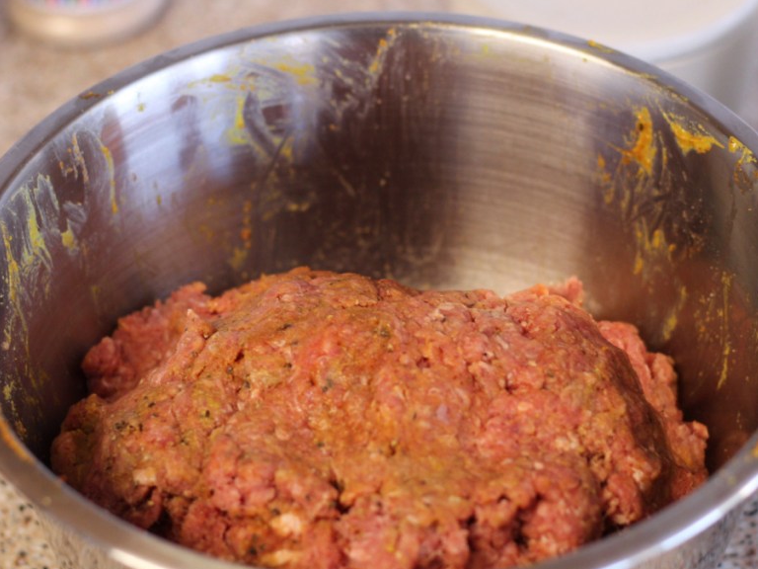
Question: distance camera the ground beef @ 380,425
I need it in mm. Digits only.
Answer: 516

